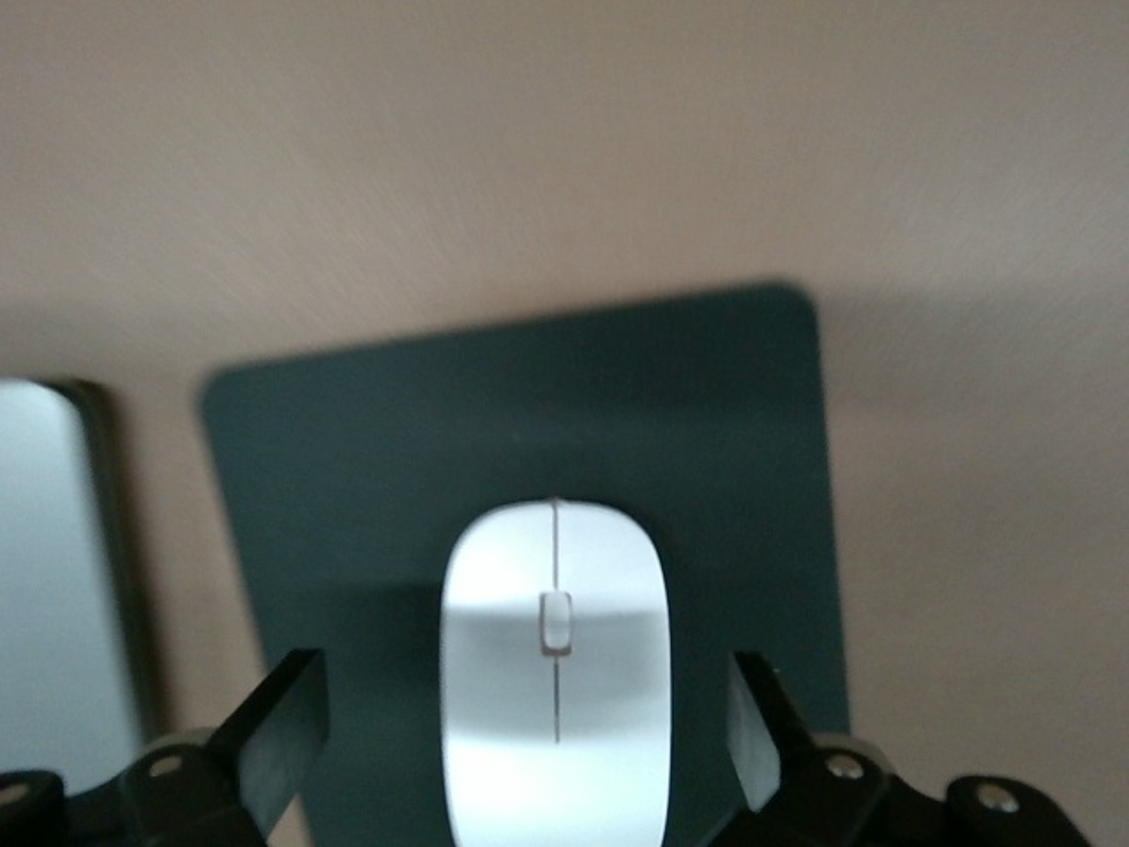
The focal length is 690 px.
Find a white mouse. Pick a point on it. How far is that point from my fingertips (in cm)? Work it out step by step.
Where the fingertips would meet: at (527, 689), depth: about 16.4 cm
White mouse: at (554, 653), depth: about 16.9 cm
Ahead = object depth - fingertip depth = 16.9 - 16.4 = 0.5 cm
Right of the fingertips: about 0.7 cm
Down from the fingertips: about -0.7 cm
Total distance = sqrt(ahead^2 + right^2 + down^2) = sqrt(0.5^2 + 0.7^2 + (-0.7)^2) = 1.1 cm
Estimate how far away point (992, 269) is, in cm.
17.2
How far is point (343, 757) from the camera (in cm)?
19.7
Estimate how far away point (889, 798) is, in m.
0.10
